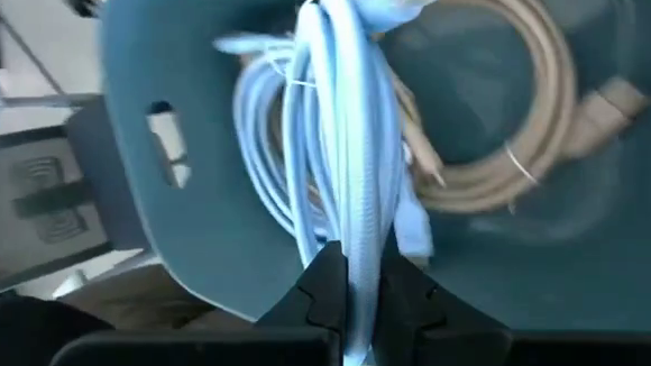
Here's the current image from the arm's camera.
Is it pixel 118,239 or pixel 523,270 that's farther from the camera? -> pixel 118,239
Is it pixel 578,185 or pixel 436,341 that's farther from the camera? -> pixel 578,185
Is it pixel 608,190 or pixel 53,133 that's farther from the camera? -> pixel 53,133
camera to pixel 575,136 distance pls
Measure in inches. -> approximately 7.4 inches
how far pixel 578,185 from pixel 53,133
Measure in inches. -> approximately 60.4 inches
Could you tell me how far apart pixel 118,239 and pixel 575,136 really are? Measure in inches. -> approximately 55.8 inches
